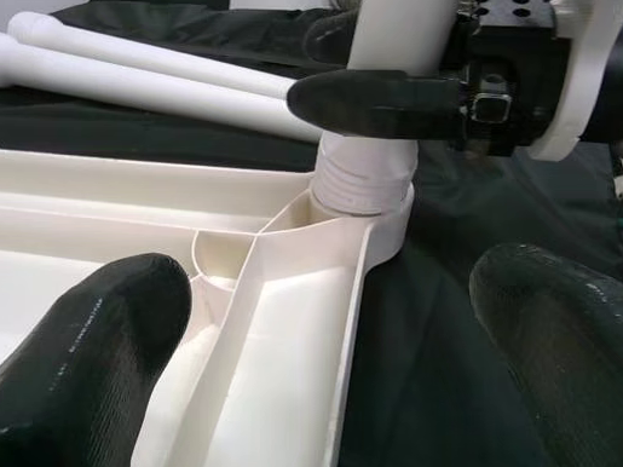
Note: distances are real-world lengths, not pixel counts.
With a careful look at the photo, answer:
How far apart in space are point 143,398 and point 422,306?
0.174m

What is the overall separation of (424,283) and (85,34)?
0.344 meters

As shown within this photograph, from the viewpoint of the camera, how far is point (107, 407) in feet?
0.210

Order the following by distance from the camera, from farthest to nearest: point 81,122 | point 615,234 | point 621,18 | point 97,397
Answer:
point 81,122 > point 615,234 > point 621,18 > point 97,397

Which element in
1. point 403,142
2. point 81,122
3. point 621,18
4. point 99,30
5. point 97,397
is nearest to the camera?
point 97,397

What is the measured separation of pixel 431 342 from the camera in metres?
0.219

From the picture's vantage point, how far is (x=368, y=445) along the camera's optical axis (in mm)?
184

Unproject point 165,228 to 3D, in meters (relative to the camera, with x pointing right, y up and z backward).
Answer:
(-0.071, 0.003, -0.233)

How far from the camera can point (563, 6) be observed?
0.175 metres

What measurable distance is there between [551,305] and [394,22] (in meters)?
0.143

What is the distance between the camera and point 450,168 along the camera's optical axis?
0.323 meters

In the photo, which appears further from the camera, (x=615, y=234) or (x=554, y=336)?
(x=615, y=234)

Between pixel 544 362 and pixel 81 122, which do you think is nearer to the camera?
pixel 544 362

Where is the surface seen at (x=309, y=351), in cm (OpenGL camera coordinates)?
(-0.1, -4.9, -20.5)

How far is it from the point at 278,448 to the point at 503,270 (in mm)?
117

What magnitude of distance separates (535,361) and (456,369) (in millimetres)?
130

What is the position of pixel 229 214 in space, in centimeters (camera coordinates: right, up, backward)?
(-4.6, 1.0, -27.3)

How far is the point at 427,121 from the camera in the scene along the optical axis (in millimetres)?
191

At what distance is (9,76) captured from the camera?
37.3cm

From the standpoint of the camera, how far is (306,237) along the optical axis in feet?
0.748

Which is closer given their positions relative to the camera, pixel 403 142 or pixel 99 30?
pixel 403 142

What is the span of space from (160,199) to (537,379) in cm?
23.2

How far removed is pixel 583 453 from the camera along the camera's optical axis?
7.1 cm
